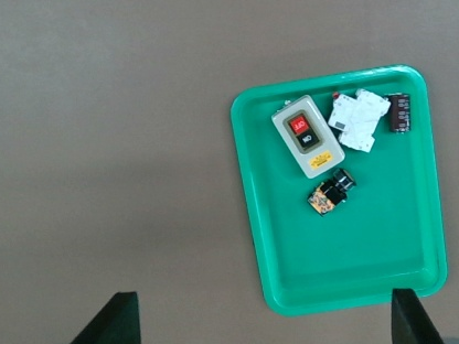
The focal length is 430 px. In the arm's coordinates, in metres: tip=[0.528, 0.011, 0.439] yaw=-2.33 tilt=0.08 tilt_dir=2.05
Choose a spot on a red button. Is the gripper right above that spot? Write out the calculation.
Red button: pixel (299, 126)
Spot straight below the gripper: (294, 135)
Error right in the image ≈ 0.006 m
Error up in the image ≈ 0.013 m
Image right, in the arm's axes = (cos(yaw), sin(yaw)) = (cos(-2.33), sin(-2.33)) = (-0.688, -0.725)
Image up, in the arm's axes = (-sin(yaw), cos(yaw)) = (0.725, -0.688)
Move = error right · image right + error up · image up = 0.006 · (-0.688, -0.725) + 0.013 · (0.725, -0.688) = (0.005, -0.013) m
New position = tip + move = (0.528, 0.011) + (0.005, -0.013) = (0.533, -0.002) m
Length of the move = √(0.005² + (-0.013)²) = 0.014 m
Lined up (within 0.02 m)? 0.014 < 0.02, so yes
